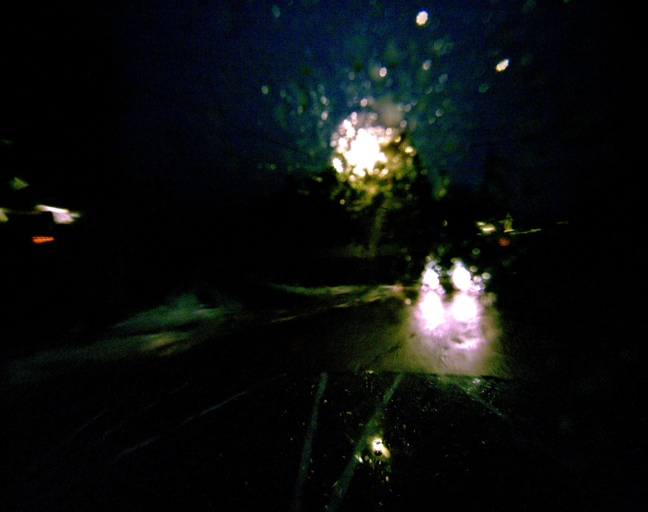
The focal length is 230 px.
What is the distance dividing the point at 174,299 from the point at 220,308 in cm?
258

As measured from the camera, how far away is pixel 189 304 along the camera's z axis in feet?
27.4

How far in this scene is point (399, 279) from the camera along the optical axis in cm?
1432

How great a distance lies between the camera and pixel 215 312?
7597 mm

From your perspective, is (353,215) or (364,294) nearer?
(364,294)

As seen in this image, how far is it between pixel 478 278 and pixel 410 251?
15.8 feet

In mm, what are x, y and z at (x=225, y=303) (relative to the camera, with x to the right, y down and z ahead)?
(-4060, 1842, 9275)

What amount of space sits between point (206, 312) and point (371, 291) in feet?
22.3

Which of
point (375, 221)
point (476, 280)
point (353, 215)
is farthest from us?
point (353, 215)

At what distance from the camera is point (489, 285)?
11998 mm

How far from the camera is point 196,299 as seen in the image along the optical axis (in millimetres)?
10328

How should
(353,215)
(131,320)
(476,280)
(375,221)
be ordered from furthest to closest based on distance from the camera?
(353,215) → (375,221) → (476,280) → (131,320)

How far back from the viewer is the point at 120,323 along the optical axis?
212 inches

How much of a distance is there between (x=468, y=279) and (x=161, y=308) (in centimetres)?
1235

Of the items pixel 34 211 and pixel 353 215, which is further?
pixel 353 215

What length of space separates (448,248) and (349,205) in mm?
31036

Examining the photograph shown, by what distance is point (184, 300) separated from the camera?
9291 mm

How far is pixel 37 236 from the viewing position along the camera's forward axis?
4769 millimetres

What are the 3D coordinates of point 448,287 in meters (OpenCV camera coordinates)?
(5.83, 1.39, 10.74)

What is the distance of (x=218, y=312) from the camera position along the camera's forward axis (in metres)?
7.56

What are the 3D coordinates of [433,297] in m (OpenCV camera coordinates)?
(4.28, 1.52, 9.00)

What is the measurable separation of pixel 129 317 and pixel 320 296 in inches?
241
